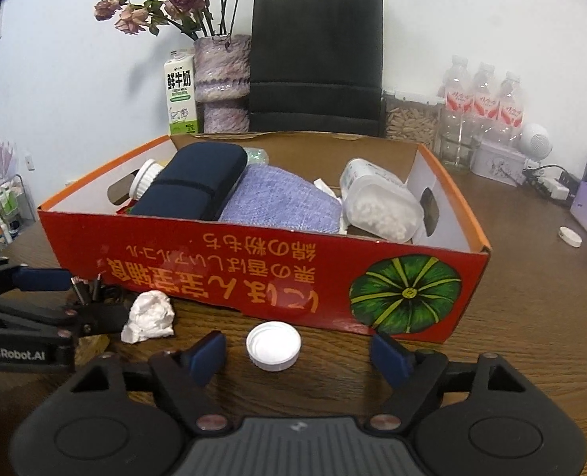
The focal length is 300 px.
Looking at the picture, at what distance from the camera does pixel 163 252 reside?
0.537 ft

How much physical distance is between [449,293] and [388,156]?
0.225 m

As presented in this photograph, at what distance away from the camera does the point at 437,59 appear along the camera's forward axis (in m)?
0.481

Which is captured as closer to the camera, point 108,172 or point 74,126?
point 108,172

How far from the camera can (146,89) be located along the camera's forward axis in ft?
2.329

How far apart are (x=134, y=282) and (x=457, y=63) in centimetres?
63.9

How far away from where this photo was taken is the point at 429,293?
0.138m

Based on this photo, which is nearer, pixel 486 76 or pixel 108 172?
pixel 108 172

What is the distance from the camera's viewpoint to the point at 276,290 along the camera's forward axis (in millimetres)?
160

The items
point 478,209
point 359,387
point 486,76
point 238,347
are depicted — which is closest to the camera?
point 359,387

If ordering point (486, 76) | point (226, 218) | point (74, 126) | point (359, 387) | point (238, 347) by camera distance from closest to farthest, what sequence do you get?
point (359, 387), point (238, 347), point (226, 218), point (486, 76), point (74, 126)

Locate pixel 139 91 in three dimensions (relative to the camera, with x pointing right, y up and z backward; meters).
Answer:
(-0.458, 0.449, -0.718)

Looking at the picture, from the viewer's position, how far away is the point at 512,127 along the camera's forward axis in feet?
1.480

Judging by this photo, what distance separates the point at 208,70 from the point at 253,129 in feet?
0.540

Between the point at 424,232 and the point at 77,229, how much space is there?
271 millimetres

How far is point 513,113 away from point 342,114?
364 mm

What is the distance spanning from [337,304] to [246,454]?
0.118 metres

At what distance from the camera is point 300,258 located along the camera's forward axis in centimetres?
14.4

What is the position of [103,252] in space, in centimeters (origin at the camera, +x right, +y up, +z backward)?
(-13.7, -0.7, -18.0)

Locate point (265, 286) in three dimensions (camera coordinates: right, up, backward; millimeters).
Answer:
(-16, -26, -161)

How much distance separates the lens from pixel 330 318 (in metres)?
0.164

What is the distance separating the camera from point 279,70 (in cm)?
50.1

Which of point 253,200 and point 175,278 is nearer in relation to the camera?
point 175,278
